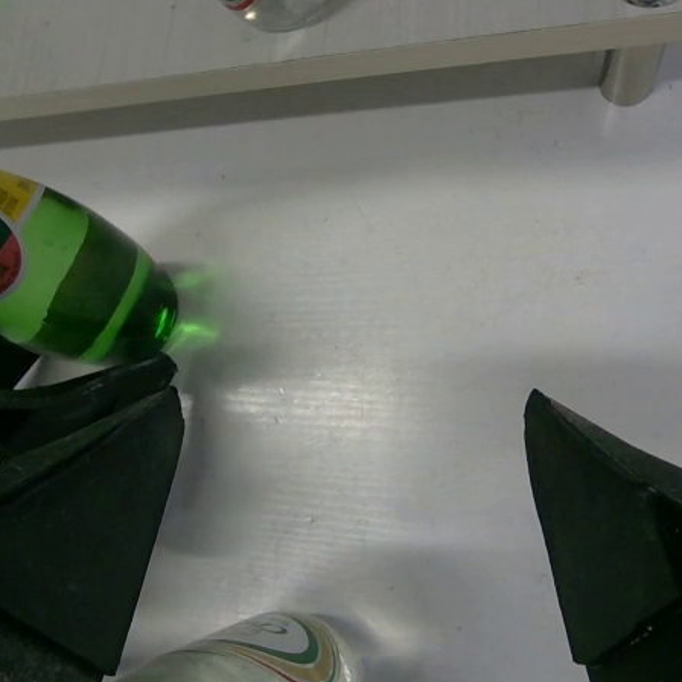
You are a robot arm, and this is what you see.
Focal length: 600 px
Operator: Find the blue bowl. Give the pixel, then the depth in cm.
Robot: not in this picture
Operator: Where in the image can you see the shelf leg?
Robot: column 627, row 72
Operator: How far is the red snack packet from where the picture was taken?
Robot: can't see any red snack packet
